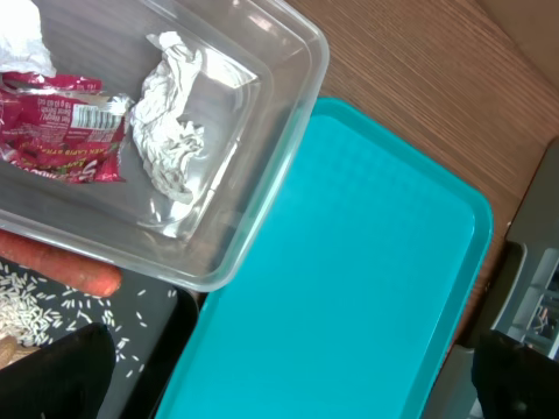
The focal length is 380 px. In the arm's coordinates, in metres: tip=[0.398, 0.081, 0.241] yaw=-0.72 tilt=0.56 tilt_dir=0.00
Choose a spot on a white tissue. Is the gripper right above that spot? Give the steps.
White tissue: pixel (168, 139)
Spot straight below the gripper: (167, 223)
Offset right in the picture ≈ -0.001 m
Offset up in the picture ≈ 0.067 m
Picture right, in the arm's axes = (cos(yaw), sin(yaw)) = (cos(-0.72), sin(-0.72)) = (0.752, -0.659)
Picture up, in the arm's axes = (-sin(yaw), cos(yaw)) = (0.659, 0.752)
Move = offset right × picture right + offset up × picture up = -0.001 × (0.752, -0.659) + 0.067 × (0.659, 0.752) = (0.043, 0.051) m
Goal = tip + move = (0.398, 0.081) + (0.043, 0.051) = (0.441, 0.132) m
Distance to move = √(0.043² + 0.051²) = 0.067 m
Lined up (within 0.02 m)? 0.067 ≥ 0.02, so no
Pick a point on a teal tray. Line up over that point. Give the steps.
Teal tray: pixel (320, 341)
Spot straight below the gripper: (167, 223)
Offset right in the picture ≈ 0.150 m
Offset up in the picture ≈ -0.132 m
Picture right, in the arm's axes = (cos(yaw), sin(yaw)) = (cos(-0.72), sin(-0.72)) = (0.752, -0.659)
Picture up, in the arm's axes = (-sin(yaw), cos(yaw)) = (0.659, 0.752)
Move = offset right × picture right + offset up × picture up = 0.150 × (0.752, -0.659) + (-0.132) × (0.659, 0.752) = (0.026, -0.198) m
Goal = tip + move = (0.398, 0.081) + (0.026, -0.198) = (0.424, -0.117) m
Distance to move = √(0.026² + (-0.198)²) = 0.200 m
Lined up to begin with (within 0.02 m)? 0.200 ≥ 0.02, so no
